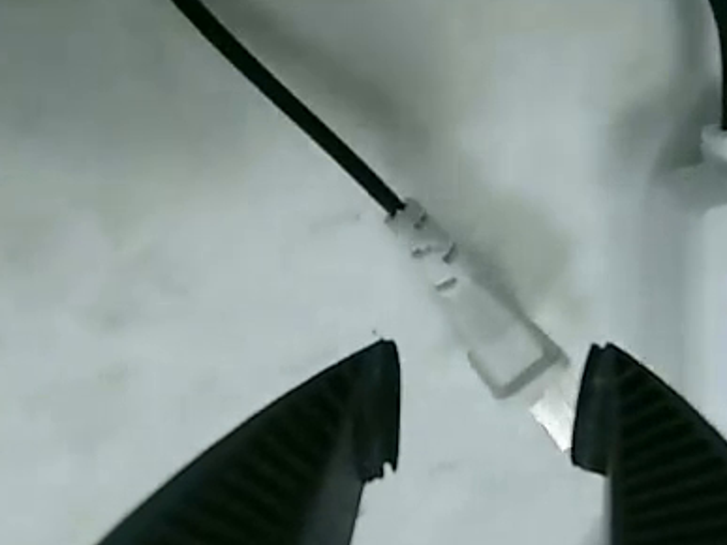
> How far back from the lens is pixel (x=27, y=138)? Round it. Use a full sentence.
Pixel (x=27, y=138) lies at roughly 15 cm from the camera.
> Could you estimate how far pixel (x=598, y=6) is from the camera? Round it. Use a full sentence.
The camera sees pixel (x=598, y=6) at a depth of 15 cm.
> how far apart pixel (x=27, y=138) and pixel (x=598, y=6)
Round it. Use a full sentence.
A string stretched from pixel (x=27, y=138) to pixel (x=598, y=6) would measure 10 cm.
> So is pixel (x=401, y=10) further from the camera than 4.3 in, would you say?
Yes
